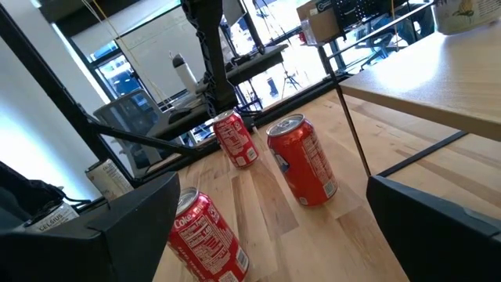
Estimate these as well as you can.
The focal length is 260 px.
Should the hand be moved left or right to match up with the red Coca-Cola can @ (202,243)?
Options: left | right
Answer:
left
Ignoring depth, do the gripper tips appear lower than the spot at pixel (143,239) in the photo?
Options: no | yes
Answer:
no
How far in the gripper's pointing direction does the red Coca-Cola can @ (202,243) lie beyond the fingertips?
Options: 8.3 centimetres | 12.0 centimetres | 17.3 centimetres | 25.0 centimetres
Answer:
12.0 centimetres
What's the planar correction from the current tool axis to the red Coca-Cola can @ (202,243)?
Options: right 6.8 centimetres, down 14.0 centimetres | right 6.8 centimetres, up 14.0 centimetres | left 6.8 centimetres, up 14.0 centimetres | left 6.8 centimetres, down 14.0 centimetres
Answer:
left 6.8 centimetres, down 14.0 centimetres
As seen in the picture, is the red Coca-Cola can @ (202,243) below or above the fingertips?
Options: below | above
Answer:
below
